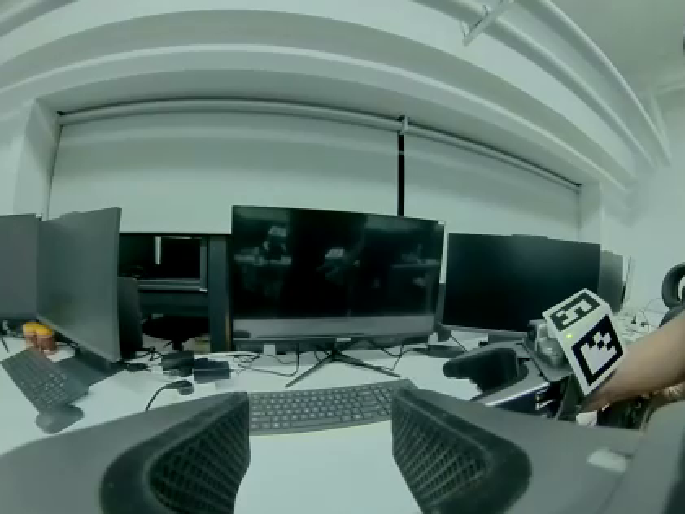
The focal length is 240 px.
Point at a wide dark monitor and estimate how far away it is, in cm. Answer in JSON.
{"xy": [313, 274], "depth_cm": 64.9}
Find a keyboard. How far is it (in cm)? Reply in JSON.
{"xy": [313, 410], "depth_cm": 49.5}
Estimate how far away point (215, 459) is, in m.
0.064
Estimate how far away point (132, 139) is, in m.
0.879
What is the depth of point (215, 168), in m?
0.971
